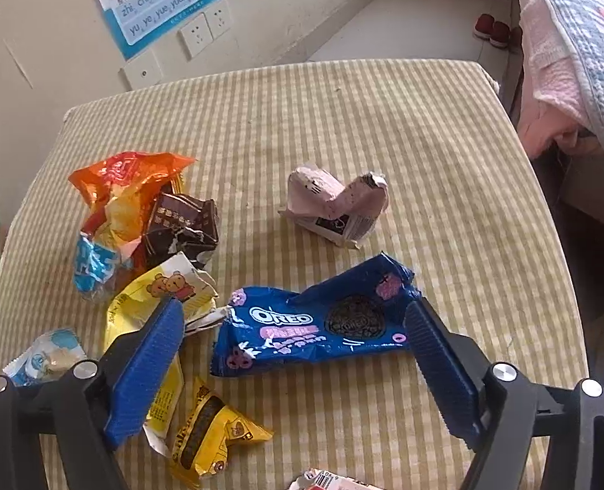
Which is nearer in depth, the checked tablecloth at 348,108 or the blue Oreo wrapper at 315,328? the blue Oreo wrapper
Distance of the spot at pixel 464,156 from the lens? 259 mm
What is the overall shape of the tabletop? The tabletop is four-sided, roughly rectangular.
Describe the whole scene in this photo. Crumpled, colourful snack wrappers are scattered over a table with a checked covering, and two gripper fingers reach in from the bottom. Behind the table are a pale wall with power sockets and a blue-and-white poster. Some bedding hangs at the right, and a pair of red shoes sits on the floor.
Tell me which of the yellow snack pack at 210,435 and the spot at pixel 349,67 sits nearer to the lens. the yellow snack pack at 210,435
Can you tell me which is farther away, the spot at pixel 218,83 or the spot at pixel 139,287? the spot at pixel 218,83
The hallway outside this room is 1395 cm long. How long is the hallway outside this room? The hallway is 1395 cm long.
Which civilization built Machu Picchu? The Inca
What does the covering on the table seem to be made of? Woven fabric
